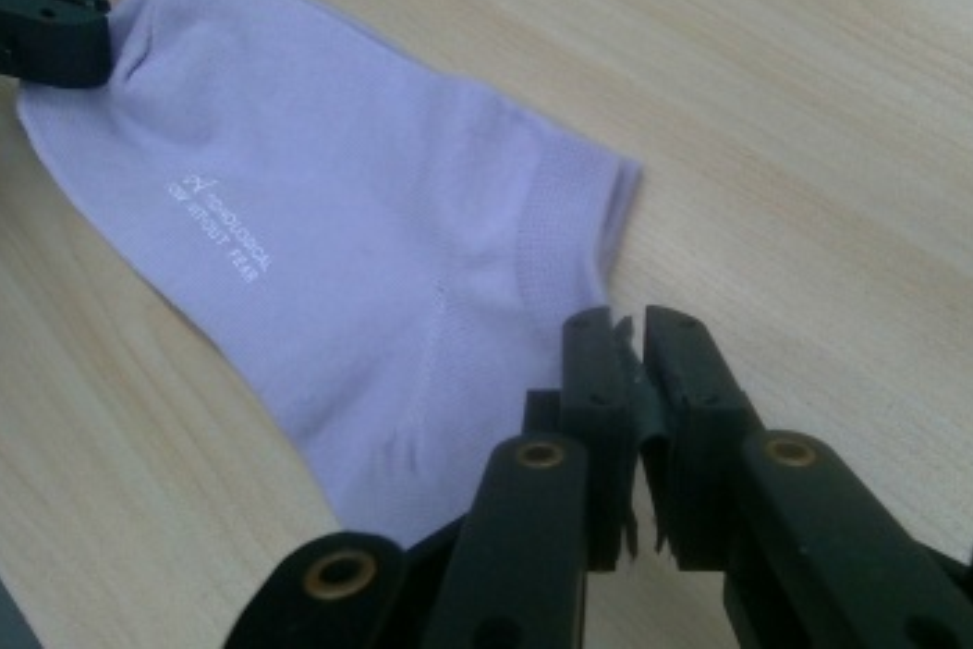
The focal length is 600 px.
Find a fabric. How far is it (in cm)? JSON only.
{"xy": [364, 214], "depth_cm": 14.9}
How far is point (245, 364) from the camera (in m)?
0.14
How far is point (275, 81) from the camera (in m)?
0.16
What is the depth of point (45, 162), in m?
0.16
